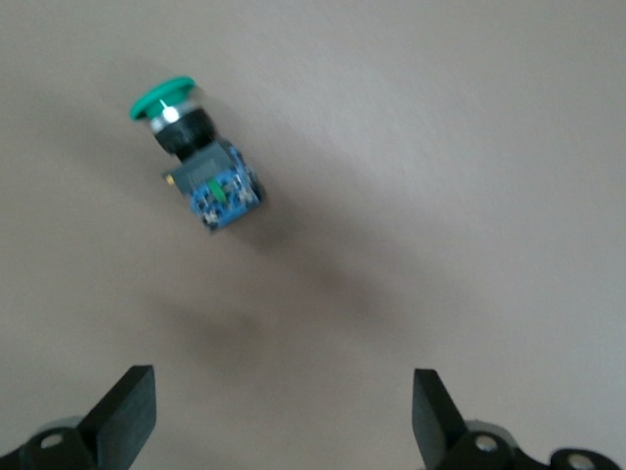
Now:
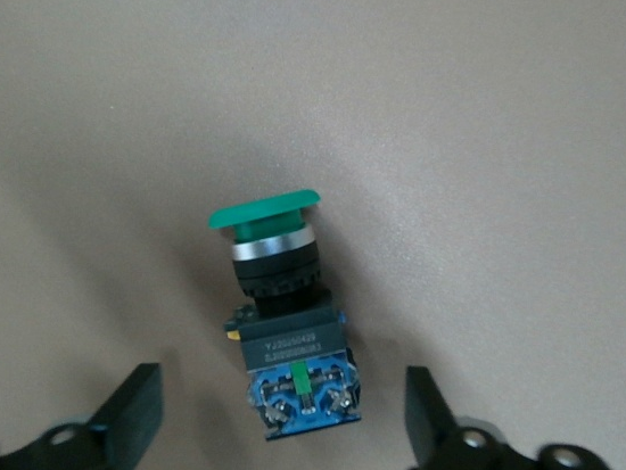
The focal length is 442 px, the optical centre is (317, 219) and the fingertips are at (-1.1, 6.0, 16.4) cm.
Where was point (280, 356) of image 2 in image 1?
[198, 179]
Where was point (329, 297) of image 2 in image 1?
[215, 134]
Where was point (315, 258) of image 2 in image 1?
[202, 117]
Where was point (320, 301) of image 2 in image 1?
[210, 138]
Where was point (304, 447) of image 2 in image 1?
[238, 236]
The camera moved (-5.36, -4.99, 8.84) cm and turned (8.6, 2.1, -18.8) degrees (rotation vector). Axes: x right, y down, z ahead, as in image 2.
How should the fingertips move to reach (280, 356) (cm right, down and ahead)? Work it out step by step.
In image 1: (198, 179)
Lens distortion: small
Corrected for the turn = (198, 179) rotated by (-8.6, -2.1, 18.8) degrees = (190, 205)
Shift in y = 205 - 356 = -151 px
Pixels from centre = 205 - 219 = -14 px
Depth = (focal length * move down - pixels from centre * move ahead) / shift = (442 * (-4.99) - (-14) * 8.84) / (-151) = (-2205.58 - (-123.76)) / (-151) = -2081.82 / (-151) = 13.8 cm
Right of the camera = (x - centre x) * depth / focal length = (280 - 317) * 13.8 / 442 = -1.2 cm
Down from the camera = (y - centre y) * depth / focal length = (356 - 219) * 13.8 / 442 = 4.3 cm
From the fingertips = (right, down, depth) - fingertips = (-1.2, 4.3, 13.8) - (-1.1, 6.0, 16.4) = (-0.1, -1.7, -2.6) cm
Between the fingers? no
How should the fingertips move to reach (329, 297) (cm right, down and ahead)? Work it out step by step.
In image 1: (215, 134)
Lens distortion: small
Corrected for the turn = (215, 134) rotated by (-8.6, -2.1, 18.8) degrees = (222, 169)
Shift in y = 169 - 297 = -128 px
Pixels from centre = 169 - 219 = -50 px
Depth = (focal length * move down - pixels from centre * move ahead) / shift = (442 * (-4.99) - (-50) * 8.84) / (-128) = (-2205.58 - (-442)) / (-128) = -1763.58 / (-128) = 13.8 cm
Right of the camera = (x - centre x) * depth / focal length = (329 - 317) * 13.8 / 442 = 0.4 cm
Down from the camera = (y - centre y) * depth / focal length = (297 - 219) * 13.8 / 442 = 2.4 cm
From the fingertips = (right, down, depth) - fingertips = (0.4, 2.4, 13.8) - (-1.1, 6.0, 16.4) = (1.5, -3.6, -2.6) cm
Between the fingers? no
